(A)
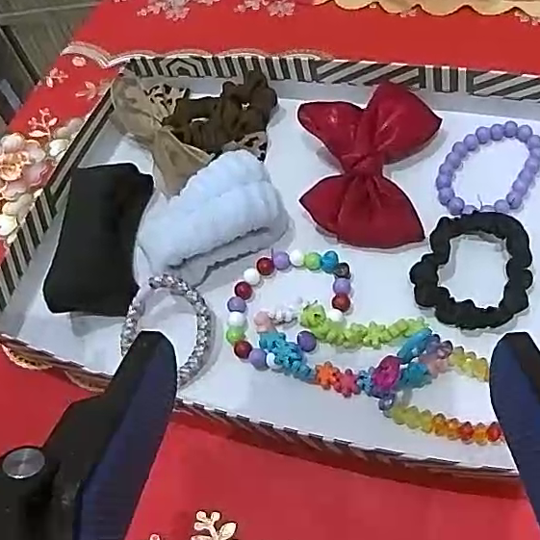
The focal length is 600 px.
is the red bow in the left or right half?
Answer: right
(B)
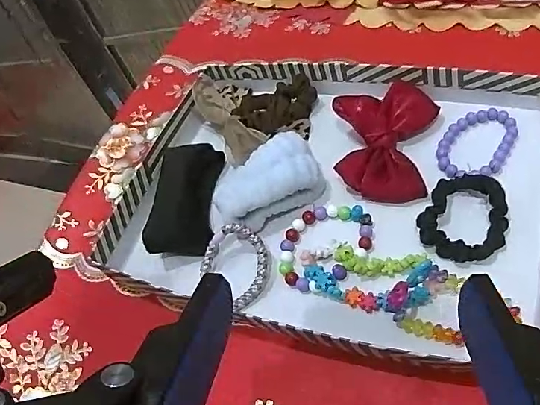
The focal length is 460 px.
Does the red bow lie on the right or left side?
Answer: right
